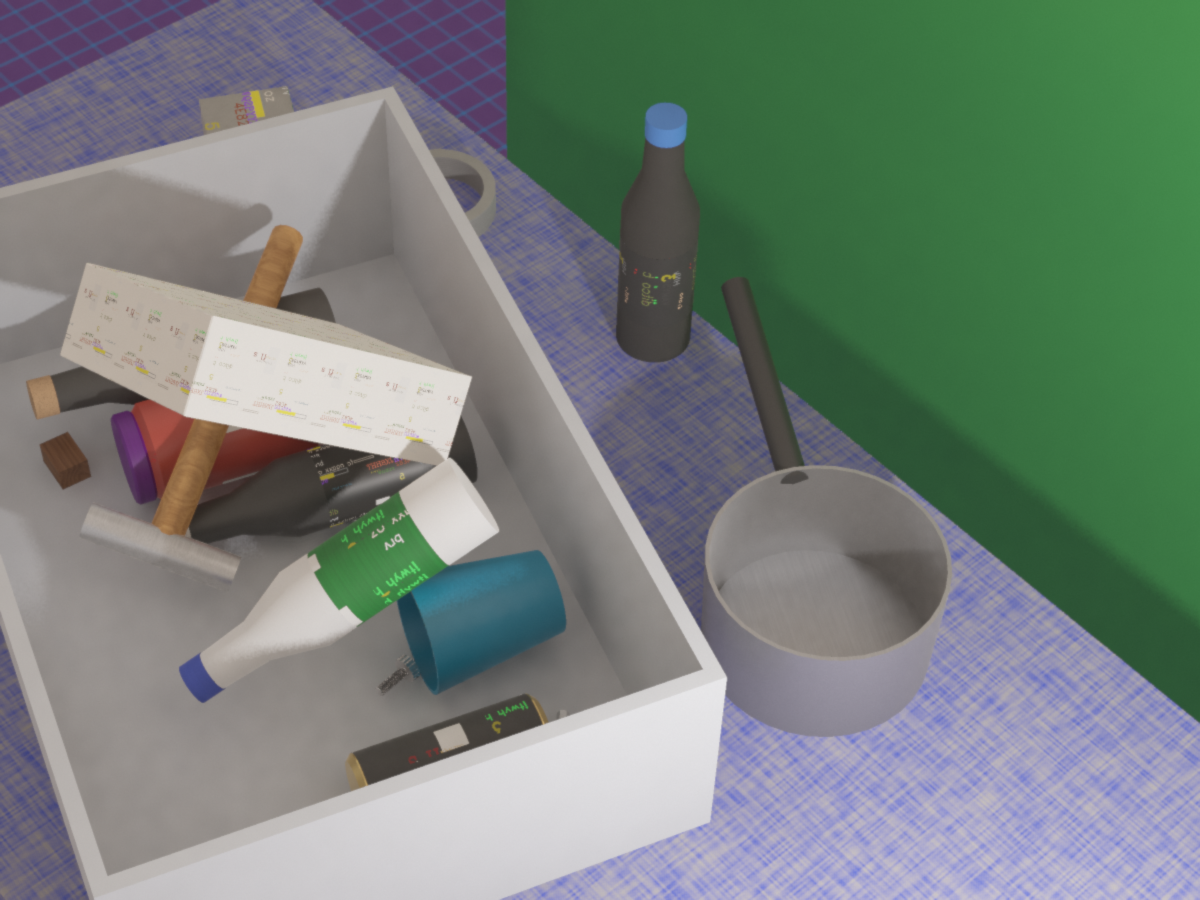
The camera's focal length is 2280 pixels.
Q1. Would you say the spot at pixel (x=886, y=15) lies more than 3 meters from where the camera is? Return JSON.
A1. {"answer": false}

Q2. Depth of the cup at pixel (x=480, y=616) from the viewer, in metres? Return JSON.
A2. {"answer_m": 1.55}

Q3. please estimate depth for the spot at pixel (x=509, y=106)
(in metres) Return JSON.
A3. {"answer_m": 2.50}

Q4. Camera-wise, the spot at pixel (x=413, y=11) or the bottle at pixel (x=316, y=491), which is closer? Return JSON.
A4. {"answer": "bottle at pixel (x=316, y=491)"}

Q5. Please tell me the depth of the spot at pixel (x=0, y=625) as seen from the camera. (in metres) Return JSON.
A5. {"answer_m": 1.63}

